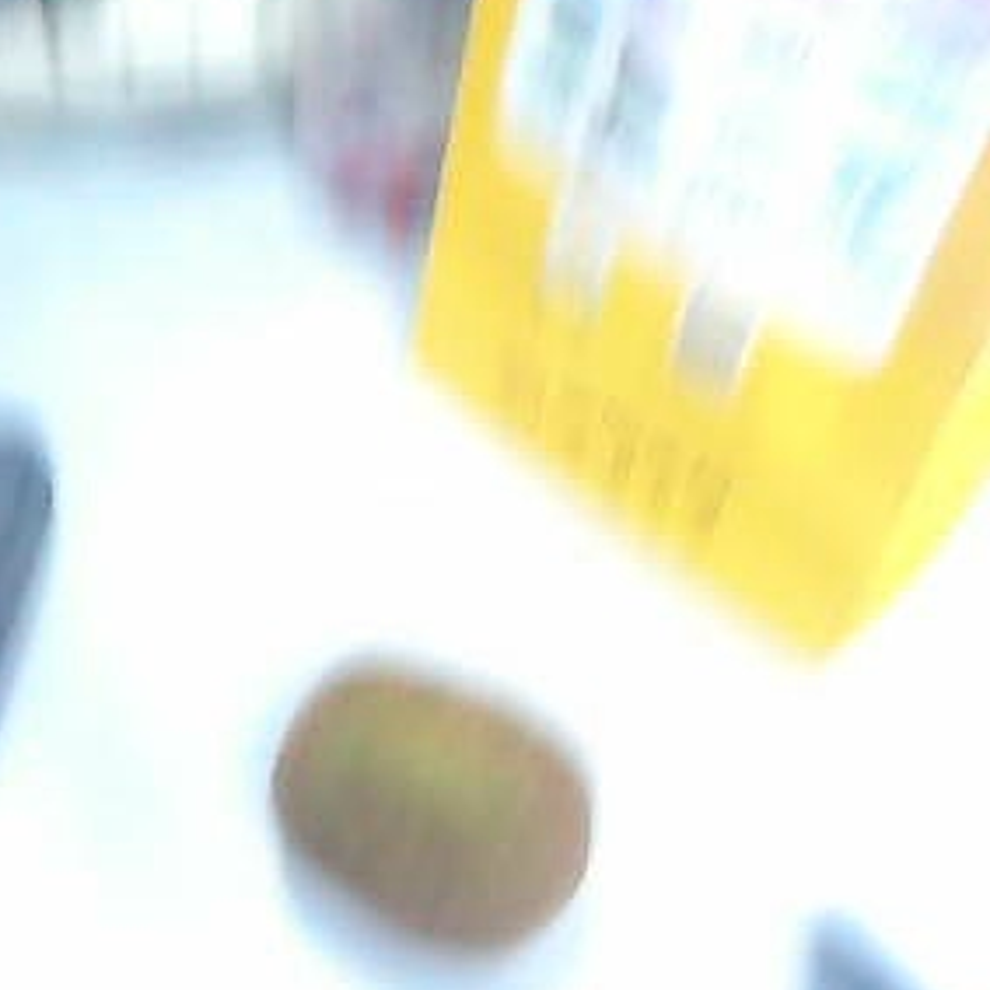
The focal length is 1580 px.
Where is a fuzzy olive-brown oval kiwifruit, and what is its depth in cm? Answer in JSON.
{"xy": [414, 788], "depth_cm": 32.5}
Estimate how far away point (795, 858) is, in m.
0.380
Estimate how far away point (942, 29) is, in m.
0.309
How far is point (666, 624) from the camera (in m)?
0.427
